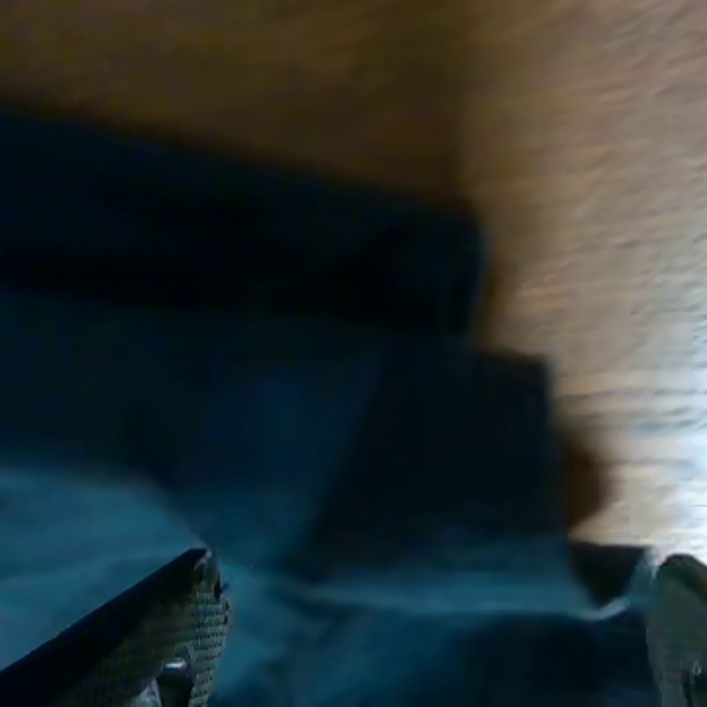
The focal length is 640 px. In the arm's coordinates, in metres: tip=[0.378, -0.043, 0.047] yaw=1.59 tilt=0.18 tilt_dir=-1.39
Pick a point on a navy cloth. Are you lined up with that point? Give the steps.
Navy cloth: pixel (108, 393)
Going straight down, the gripper lands at: (479, 408)
Offset right in the image: about -0.085 m
Offset up in the image: about 0.000 m
Image right, in the arm's axes = (cos(yaw), sin(yaw)) = (cos(1.59), sin(1.59)) = (-0.019, 1.000)
Image up, in the arm's axes = (-sin(yaw), cos(yaw)) = (-1.000, -0.019)
Move = offset right * image right + offset up * image up = -0.085 * (-0.019, 1.000) + 0.000 * (-1.000, -0.019) = (0.002, -0.085) m
Target = tip + move = (0.378, -0.043) + (0.002, -0.085) = (0.380, -0.128) m
Length of the move = sqrt(0.002^2 + (-0.085)^2) = 0.085 m
Lined up (within 0.02 m)? 0.085 >= 0.02, so no
